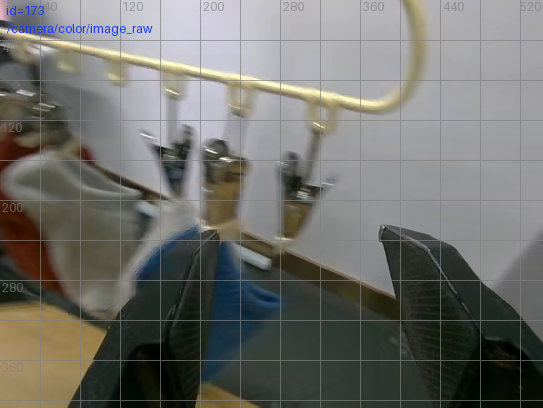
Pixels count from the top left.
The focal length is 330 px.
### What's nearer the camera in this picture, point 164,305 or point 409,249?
Point 164,305

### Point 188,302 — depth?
70mm

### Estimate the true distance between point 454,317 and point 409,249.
24mm

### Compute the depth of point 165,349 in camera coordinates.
60mm

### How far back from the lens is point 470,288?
67mm

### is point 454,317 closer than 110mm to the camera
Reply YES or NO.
YES

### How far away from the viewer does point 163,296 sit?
67mm

